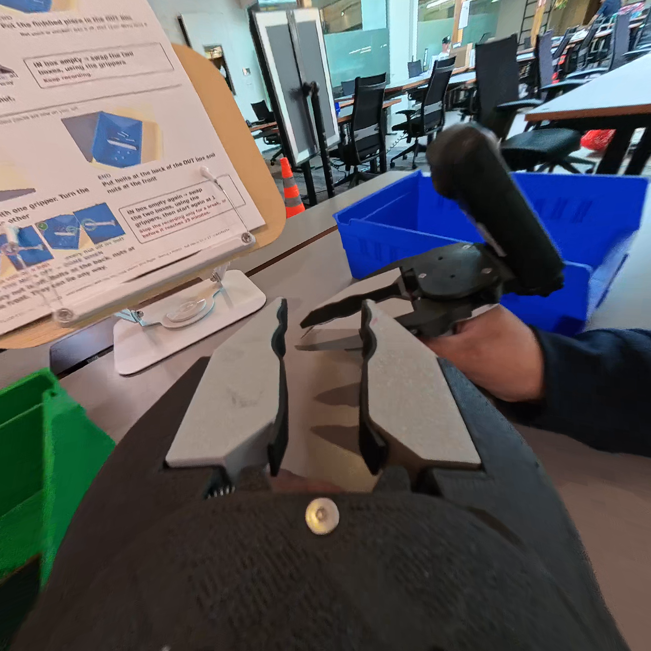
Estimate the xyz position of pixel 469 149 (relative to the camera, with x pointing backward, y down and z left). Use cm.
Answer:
(-13.6, -8.8, -7.2)

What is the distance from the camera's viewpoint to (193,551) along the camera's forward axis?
4.5cm

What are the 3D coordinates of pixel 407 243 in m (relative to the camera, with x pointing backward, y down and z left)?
(-0.314, -0.094, -0.094)

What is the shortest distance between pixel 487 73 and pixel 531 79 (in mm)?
3624

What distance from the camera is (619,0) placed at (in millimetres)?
4114

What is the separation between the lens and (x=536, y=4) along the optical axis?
4831 millimetres

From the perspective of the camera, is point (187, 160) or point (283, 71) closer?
point (187, 160)

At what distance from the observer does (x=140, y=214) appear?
0.958ft

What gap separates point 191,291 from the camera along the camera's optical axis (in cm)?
49.1

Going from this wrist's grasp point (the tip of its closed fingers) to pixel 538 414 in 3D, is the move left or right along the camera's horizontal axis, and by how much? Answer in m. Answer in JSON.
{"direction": "right", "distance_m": 0.165}

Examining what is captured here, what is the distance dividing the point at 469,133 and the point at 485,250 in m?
0.08

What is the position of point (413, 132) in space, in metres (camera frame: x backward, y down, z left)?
(-3.393, -2.399, -1.097)

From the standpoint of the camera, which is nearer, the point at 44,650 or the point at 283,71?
the point at 44,650

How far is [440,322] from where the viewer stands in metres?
0.17

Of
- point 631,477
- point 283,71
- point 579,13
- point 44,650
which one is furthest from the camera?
point 579,13

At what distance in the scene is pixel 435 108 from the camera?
3.28 m

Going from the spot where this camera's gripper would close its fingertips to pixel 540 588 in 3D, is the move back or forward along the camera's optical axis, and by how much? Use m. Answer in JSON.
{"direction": "back", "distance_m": 0.111}

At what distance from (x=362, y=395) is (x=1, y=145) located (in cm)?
39.0

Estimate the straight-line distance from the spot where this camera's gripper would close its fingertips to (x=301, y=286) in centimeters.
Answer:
30.2

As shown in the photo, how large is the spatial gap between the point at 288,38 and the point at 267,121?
157.62 inches

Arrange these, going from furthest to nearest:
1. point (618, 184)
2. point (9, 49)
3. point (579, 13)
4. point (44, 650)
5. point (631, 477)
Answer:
point (579, 13) > point (618, 184) > point (9, 49) > point (631, 477) > point (44, 650)

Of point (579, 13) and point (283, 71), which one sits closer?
point (283, 71)

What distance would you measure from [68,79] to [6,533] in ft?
1.37

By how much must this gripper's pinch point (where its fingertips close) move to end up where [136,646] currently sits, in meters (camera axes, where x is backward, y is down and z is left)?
(0.116, 0.058, 0.025)

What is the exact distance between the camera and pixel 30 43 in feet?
0.84

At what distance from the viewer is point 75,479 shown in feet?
0.57

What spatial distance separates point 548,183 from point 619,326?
0.644ft
